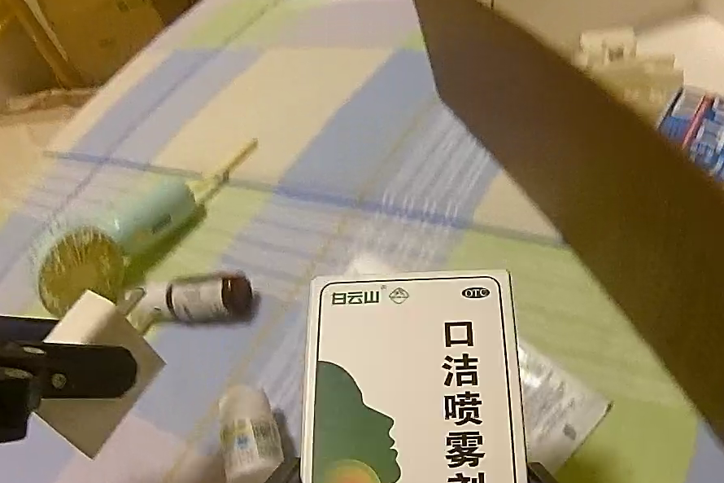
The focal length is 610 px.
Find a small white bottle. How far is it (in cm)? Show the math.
Location: (253, 438)
Opposite edges: (219, 446), (285, 435)
Size in pixels = √((285 − 219)² + (446 − 435)²) = 67 px
True size ≈ 3.0 cm
Depth = focal length × true size ÷ size in pixels = 610 × 3.0 ÷ 67 = 27.3 cm
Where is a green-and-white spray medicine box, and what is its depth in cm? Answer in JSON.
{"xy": [416, 458], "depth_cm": 12.9}
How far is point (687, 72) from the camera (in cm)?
37.5
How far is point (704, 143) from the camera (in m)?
0.286
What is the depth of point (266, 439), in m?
0.256
